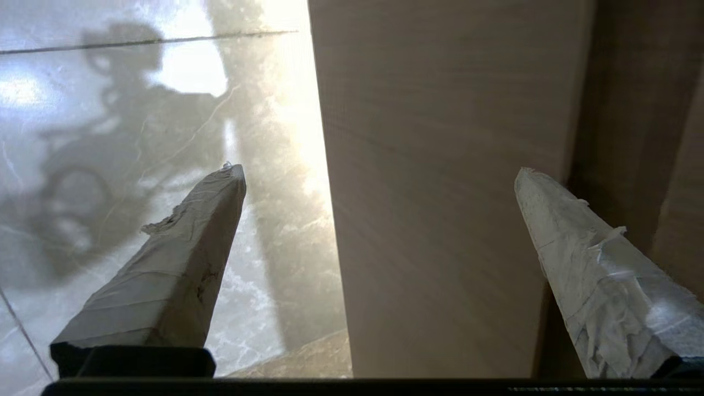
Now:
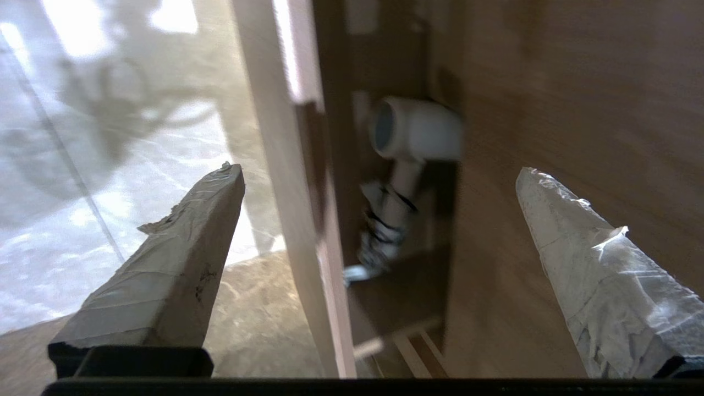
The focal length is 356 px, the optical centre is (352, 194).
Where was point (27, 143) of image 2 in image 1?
out of view
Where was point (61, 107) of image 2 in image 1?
out of view
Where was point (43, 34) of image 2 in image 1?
out of view
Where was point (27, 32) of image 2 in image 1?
out of view
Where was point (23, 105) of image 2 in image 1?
out of view
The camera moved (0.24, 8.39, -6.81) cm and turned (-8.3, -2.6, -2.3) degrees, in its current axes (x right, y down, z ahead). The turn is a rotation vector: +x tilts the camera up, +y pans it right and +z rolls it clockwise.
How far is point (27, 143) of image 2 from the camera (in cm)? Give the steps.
In image 1: out of view, so can't triangulate
Depth ≈ 49.0 cm
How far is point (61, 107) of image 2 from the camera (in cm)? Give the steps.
In image 1: out of view, so can't triangulate
Depth ≈ 48.5 cm
